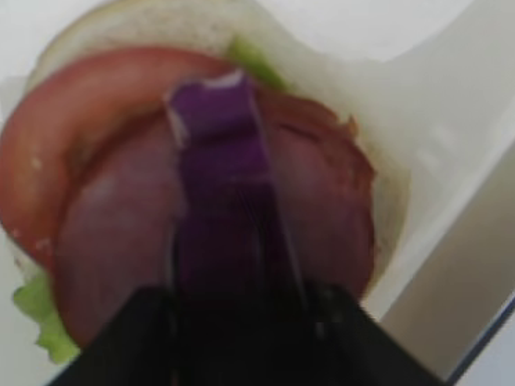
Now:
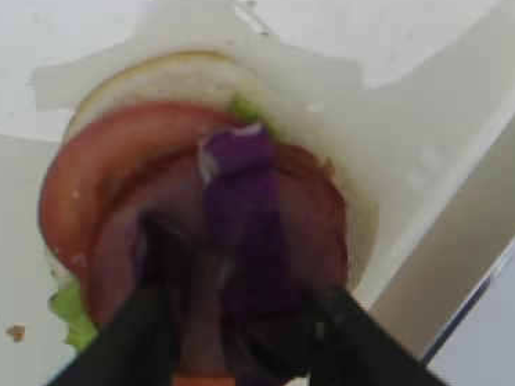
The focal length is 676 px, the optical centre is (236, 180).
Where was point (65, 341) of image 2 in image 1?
[36, 342]
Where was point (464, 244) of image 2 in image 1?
[514, 220]
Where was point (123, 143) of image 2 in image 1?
[94, 98]
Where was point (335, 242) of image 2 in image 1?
[361, 220]
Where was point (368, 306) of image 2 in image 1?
[396, 297]
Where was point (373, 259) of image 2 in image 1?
[401, 241]
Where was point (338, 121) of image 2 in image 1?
[360, 73]
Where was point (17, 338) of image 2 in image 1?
out of view
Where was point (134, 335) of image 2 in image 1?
on the gripper
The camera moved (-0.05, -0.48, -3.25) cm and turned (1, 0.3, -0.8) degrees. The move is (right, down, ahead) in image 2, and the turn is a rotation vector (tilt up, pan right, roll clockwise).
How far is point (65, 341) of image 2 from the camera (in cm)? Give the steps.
In image 1: (36, 342)
Lens distortion: small
Without the rotation = (36, 342) rotated by (-1, -0.3, 0.8) degrees = (29, 352)
Shift in x = 29 - 65 = -36 px
Pixels from centre = 29 - 236 = -207 px
Depth = (focal length · move right - pixels from centre · move ahead) / shift = (676 · (-0.05) - (-207) · (-3.25)) / (-36) = (-33.8 - 672.75) / (-36) = -706.55 / (-36) = 19.6 cm
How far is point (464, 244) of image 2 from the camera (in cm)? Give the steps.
In image 1: (514, 220)
Lens distortion: small
Without the rotation = (514, 220) rotated by (-1, -0.3, 0.8) degrees = (510, 236)
Shift in x = 510 - 464 = 46 px
Pixels from centre = 510 - 236 = 274 px
Depth = (focal length · move right - pixels from centre · move ahead) / shift = (676 · (-0.05) - 274 · (-3.25)) / 46 = (-33.8 - (-890.5)) / 46 = 856.7 / 46 = 18.6 cm
